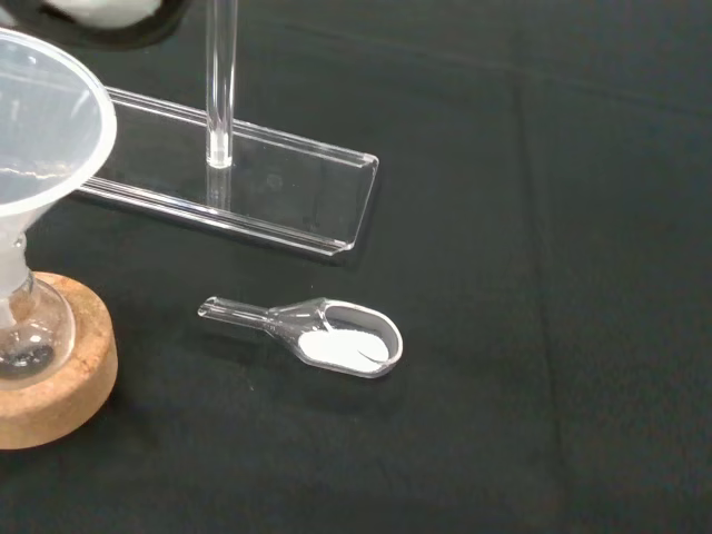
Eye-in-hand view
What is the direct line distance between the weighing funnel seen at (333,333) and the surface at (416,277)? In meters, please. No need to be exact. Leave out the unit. 0.08
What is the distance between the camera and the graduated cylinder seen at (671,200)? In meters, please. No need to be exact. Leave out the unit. Not found.
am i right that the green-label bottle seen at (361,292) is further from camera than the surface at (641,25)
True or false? Can't see any green-label bottle.
